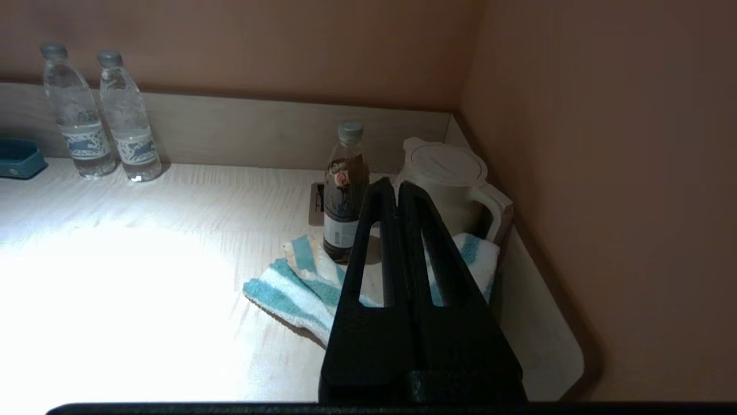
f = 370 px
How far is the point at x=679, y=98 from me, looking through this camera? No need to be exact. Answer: 28 centimeters
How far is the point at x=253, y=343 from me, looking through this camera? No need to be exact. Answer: 48 centimeters
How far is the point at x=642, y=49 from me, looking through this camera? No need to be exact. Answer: 31 centimeters
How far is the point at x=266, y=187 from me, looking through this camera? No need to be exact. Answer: 74 centimeters
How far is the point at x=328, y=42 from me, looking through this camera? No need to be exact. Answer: 65 centimeters
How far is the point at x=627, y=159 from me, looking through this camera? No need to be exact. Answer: 32 centimeters
